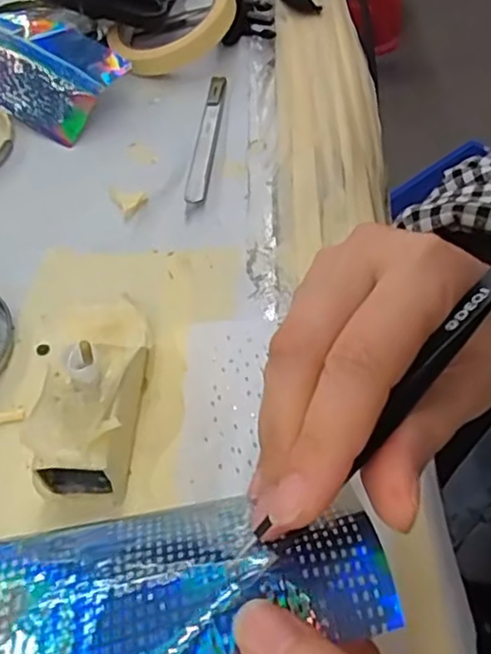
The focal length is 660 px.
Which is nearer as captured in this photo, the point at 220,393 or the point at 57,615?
the point at 57,615

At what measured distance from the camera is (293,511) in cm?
16.6

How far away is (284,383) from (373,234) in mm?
56

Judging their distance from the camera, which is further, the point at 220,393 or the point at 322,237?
the point at 322,237

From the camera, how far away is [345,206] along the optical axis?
1.236 feet

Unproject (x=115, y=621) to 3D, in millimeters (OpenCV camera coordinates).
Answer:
(-34, 76, 180)

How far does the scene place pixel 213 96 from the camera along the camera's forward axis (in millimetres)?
444

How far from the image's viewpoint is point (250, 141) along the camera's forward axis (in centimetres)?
41.4

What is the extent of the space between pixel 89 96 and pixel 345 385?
0.324 m

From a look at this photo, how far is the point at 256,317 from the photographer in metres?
0.333

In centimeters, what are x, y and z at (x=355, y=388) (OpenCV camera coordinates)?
(2.8, 1.6, 16.9)

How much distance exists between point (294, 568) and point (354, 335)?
0.214 ft

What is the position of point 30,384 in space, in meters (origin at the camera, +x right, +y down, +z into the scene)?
(-0.101, 0.026, 0.316)

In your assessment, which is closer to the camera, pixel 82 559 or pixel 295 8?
pixel 82 559

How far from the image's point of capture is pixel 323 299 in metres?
0.190

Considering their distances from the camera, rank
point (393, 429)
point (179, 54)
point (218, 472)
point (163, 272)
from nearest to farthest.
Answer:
point (393, 429) → point (218, 472) → point (163, 272) → point (179, 54)

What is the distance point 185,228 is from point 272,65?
172 mm

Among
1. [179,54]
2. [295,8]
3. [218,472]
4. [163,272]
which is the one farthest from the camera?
[295,8]

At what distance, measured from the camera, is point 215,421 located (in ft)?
0.984

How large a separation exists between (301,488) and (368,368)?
3.4 centimetres

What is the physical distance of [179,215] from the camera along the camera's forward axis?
38.0 centimetres

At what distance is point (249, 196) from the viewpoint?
0.383 meters
